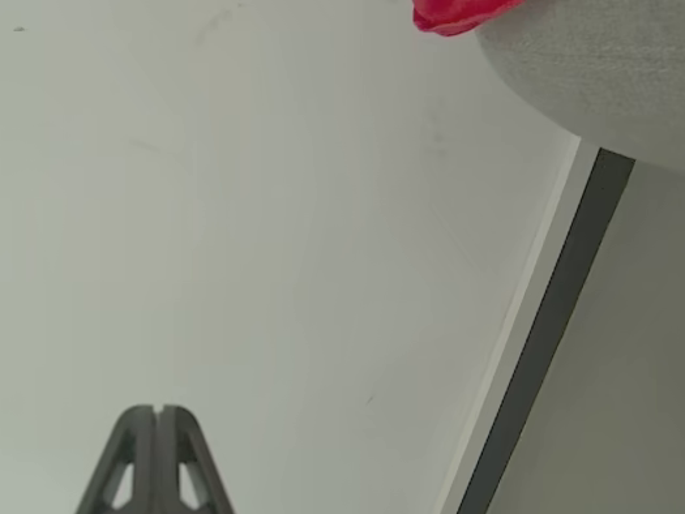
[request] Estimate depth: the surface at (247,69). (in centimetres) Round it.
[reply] 60 cm
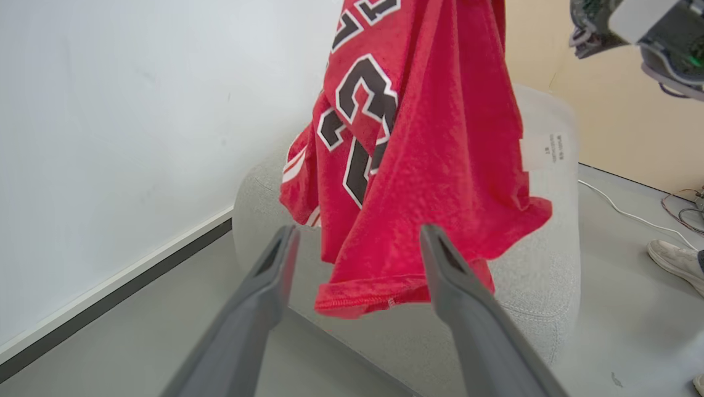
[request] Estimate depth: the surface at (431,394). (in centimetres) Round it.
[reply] 44 cm
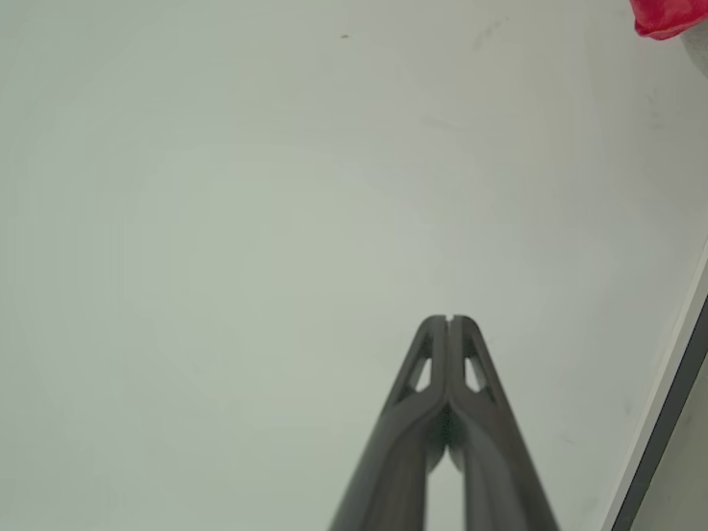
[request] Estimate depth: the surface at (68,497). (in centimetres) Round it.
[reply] 97 cm
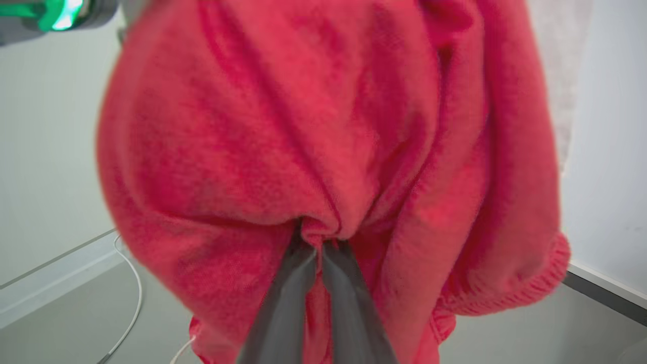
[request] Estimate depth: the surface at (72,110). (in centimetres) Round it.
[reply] 53 cm
